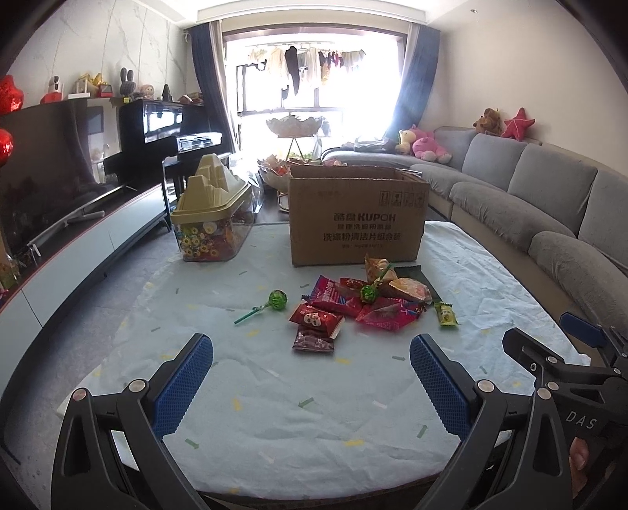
estimated depth of point x=274, y=192: 857mm
estimated depth of point x=337, y=87: 2829mm
estimated depth of point x=389, y=171: 467mm
estimated depth of point x=132, y=273: 1155mm
estimated depth of point x=319, y=118: 661mm
estimated depth of point x=160, y=308: 309mm
depth to point x=449, y=211: 1361mm
